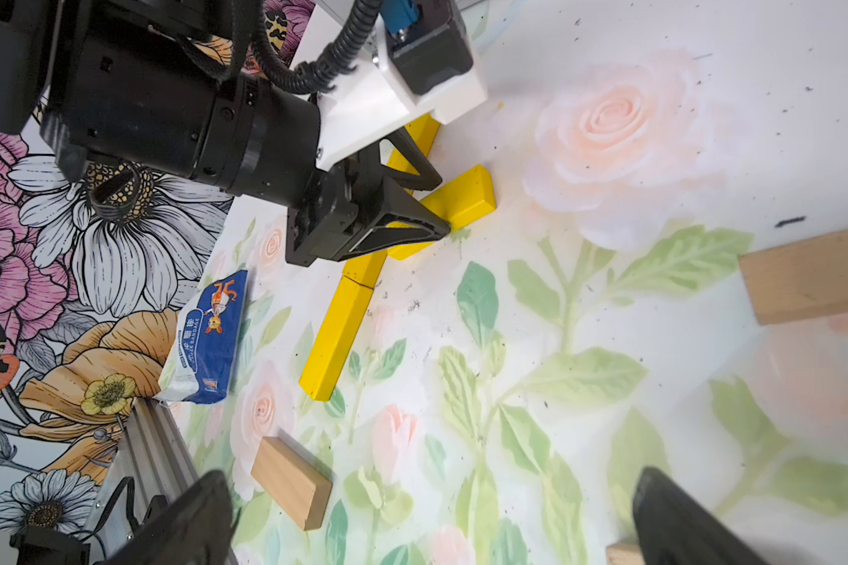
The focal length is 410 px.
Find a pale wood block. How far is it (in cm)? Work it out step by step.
Pixel: (288, 476)
Edges: (275, 502), (308, 462)
Span in the image = √((308 - 275)² + (502 - 462)²) = 52 px
True span ≈ 3.7 cm
Distance from the camera = focal length · true span / span in the image = 410 · 3.7 / 52 = 29.2 cm
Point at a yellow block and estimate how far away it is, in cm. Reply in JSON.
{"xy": [459, 203], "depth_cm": 28.8}
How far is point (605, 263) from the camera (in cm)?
22.0
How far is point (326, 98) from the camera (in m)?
0.22
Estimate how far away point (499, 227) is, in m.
0.27
